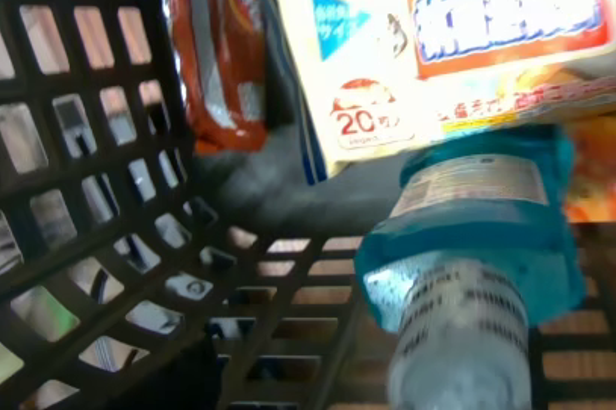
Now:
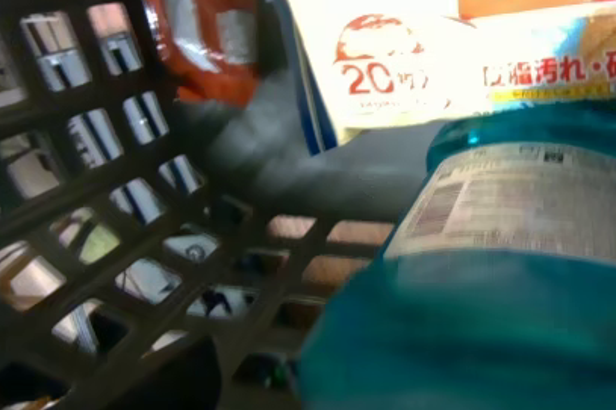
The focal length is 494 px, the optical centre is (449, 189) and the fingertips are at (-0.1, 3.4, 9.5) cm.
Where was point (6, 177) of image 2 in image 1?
[36, 230]
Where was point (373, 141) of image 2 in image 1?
[354, 174]
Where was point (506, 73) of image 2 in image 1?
[451, 111]
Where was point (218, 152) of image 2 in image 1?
[224, 195]
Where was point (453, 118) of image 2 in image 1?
[416, 148]
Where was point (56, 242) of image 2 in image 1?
[73, 286]
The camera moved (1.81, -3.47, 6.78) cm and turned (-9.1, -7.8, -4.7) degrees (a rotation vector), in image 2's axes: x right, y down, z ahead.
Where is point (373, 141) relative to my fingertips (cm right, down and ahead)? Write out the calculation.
Same point in image 1: (354, 174)
Lens distortion: small
Corrected for the turn = (354, 174) rotated by (9.1, 7.8, 4.7) degrees = (426, 90)
Shift in x = 426 - 373 = 53 px
Pixels from centre = 426 - 449 = -23 px
Depth = (focal length * move right - pixels from centre * move ahead) / shift = (494 * 1.81 - (-23) * 6.78) / 53 = (894.14 - (-155.94)) / 53 = 1050.08 / 53 = 19.8 cm
Right of the camera = (x - centre x) * depth / focal length = (373 - 449) * 19.8 / 494 = -3.0 cm
Down from the camera = (y - centre y) * depth / focal length = (141 - 189) * 19.8 / 494 = -1.9 cm
From the fingertips = (right, down, depth) - fingertips = (-3.0, -1.9, 19.8) - (-0.1, 3.4, 9.5) = (-2.9, -5.3, 10.3) cm
If I closed now, would that point be between the fingertips? no
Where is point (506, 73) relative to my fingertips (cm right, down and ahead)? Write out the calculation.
Same point in image 1: (451, 111)
Lens distortion: small
Corrected for the turn = (451, 111) rotated by (9.1, 7.8, 4.7) degrees = (530, 30)
Shift in y = 30 - 73 = -43 px
Pixels from centre = 30 - 189 = -159 px
Depth = (focal length * move down - pixels from centre * move ahead) / shift = (494 * (-3.47) - (-159) * 6.78) / (-43) = (-1714.18 - (-1078.02)) / (-43) = -636.16 / (-43) = 14.8 cm
Right of the camera = (x - centre x) * depth / focal length = (506 - 449) * 14.8 / 494 = 1.7 cm
Down from the camera = (y - centre y) * depth / focal length = (73 - 189) * 14.8 / 494 = -3.5 cm
From the fingertips = (right, down, depth) - fingertips = (1.7, -3.5, 14.8) - (-0.1, 3.4, 9.5) = (1.8, -6.9, 5.3) cm
If I closed now, would that point be between the fingertips? no
